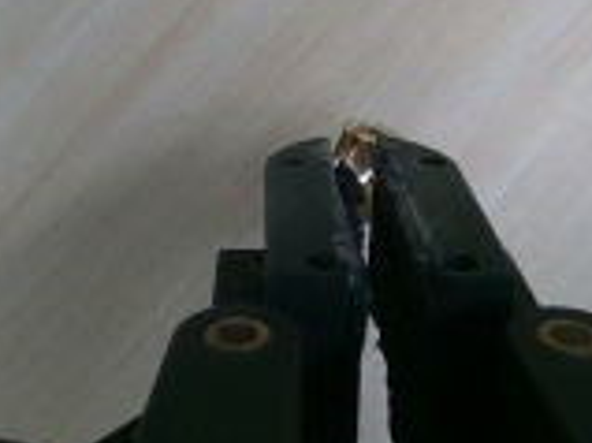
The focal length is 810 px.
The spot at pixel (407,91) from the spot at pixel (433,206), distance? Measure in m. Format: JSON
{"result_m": 0.05}
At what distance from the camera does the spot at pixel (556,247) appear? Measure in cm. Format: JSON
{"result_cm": 14}
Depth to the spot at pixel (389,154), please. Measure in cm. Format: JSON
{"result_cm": 10}
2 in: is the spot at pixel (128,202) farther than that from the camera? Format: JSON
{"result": true}
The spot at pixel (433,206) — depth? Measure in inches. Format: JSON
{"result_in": 3}
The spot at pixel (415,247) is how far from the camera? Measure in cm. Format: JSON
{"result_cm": 8}
